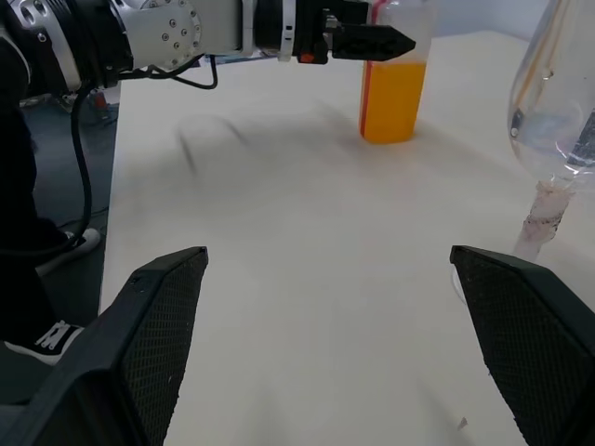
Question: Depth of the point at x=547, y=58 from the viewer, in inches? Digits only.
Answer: 5.7

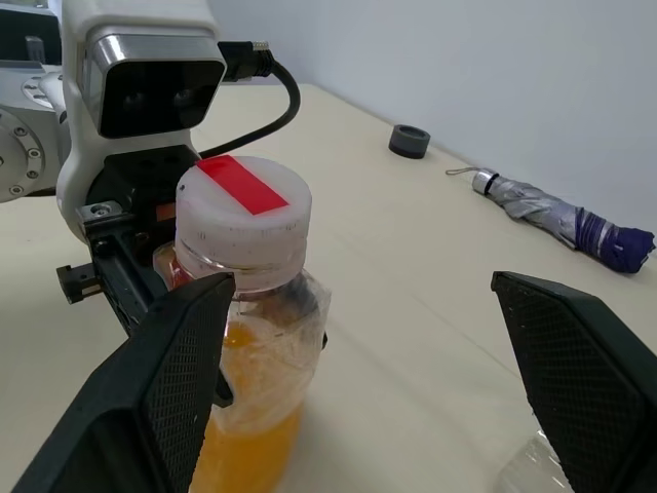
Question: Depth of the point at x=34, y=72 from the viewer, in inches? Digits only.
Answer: 8.7

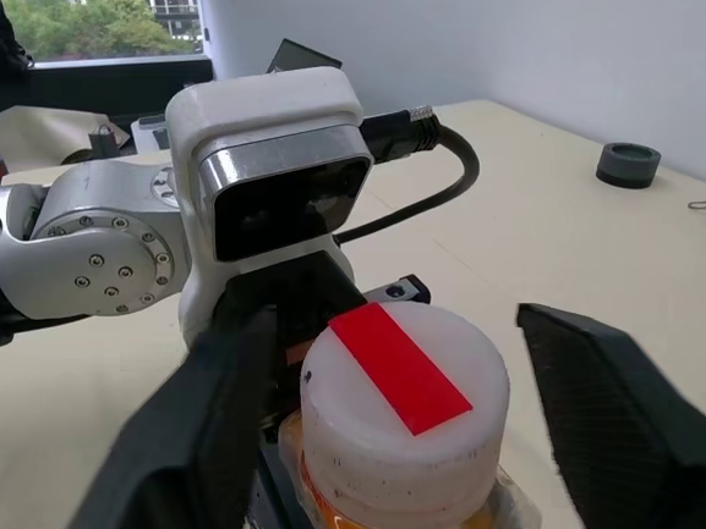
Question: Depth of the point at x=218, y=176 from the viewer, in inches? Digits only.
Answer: 4.5

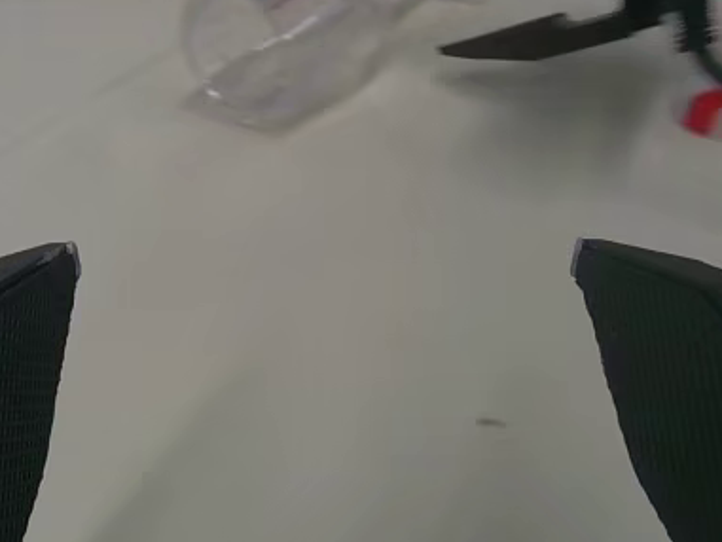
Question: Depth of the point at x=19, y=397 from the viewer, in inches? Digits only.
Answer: 3.0

